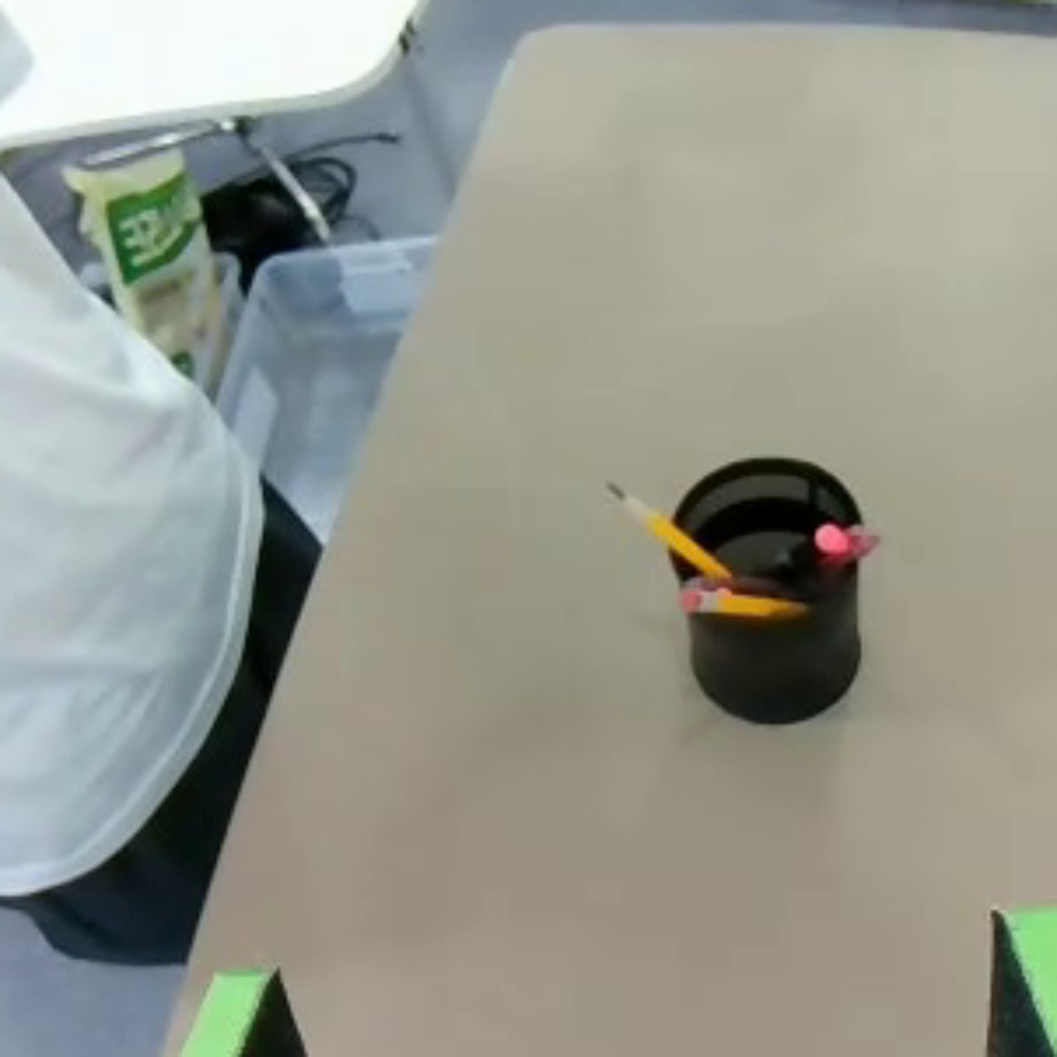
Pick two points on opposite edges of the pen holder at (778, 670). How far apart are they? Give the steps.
Real span: about 12.1 cm
Edges: (766, 460), (766, 722)
Span in the image = 722 - 460 = 262 px
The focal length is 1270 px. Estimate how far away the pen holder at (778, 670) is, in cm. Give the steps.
Distance from the camera = focal length * real span / span in the image = 1270 * 12.1 / 262 = 58.7 cm
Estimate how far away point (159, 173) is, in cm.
178.5
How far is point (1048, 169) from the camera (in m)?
0.76
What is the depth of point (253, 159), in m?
2.43
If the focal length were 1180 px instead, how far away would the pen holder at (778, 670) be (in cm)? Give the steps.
Distance from the camera = focal length * real span / span in the image = 1180 * 12.1 / 262 = 54.5 cm
